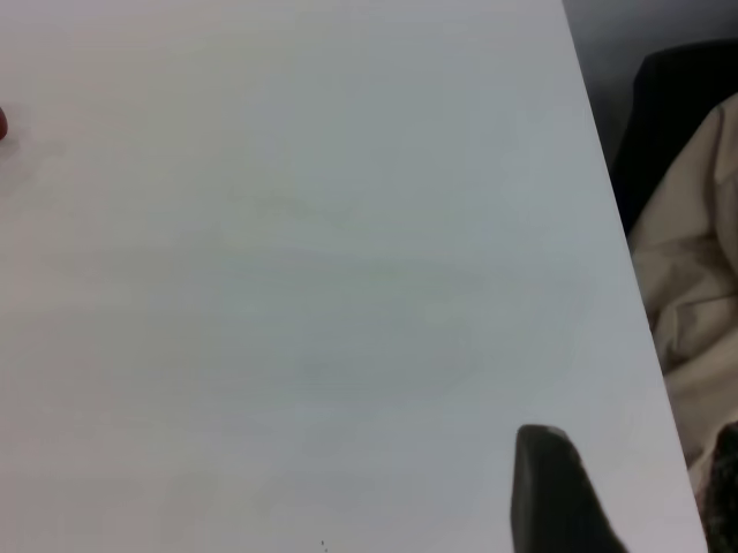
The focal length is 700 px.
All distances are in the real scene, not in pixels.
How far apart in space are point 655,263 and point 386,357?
1.228 ft

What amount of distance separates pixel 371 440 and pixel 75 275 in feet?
0.763

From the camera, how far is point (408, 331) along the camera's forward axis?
19.07 inches

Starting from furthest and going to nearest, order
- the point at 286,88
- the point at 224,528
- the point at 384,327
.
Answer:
the point at 286,88 → the point at 384,327 → the point at 224,528

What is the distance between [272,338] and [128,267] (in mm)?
115

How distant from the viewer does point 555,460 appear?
110 mm

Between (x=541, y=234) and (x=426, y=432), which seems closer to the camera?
(x=426, y=432)

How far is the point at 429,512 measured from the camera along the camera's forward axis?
16.67 inches

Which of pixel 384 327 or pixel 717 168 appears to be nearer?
pixel 384 327

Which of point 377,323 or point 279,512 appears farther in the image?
point 377,323

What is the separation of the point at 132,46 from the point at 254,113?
127mm

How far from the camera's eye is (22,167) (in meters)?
0.529

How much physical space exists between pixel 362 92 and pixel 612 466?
1.154 feet

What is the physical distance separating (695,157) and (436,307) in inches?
14.98

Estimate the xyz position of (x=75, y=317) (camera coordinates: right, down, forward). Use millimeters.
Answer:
(-191, 23, 470)

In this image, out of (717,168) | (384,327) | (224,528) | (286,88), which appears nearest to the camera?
(224,528)

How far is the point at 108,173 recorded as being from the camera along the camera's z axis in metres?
0.532

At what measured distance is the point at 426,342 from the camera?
48.1cm

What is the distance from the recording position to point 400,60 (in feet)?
2.029

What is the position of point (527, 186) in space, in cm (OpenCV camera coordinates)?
(13.1, -7.7, 55.8)

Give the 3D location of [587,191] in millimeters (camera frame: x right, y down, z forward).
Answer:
(178, -72, 560)

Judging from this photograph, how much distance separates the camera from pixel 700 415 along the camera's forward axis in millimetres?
621

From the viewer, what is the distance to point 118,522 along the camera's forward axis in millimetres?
407
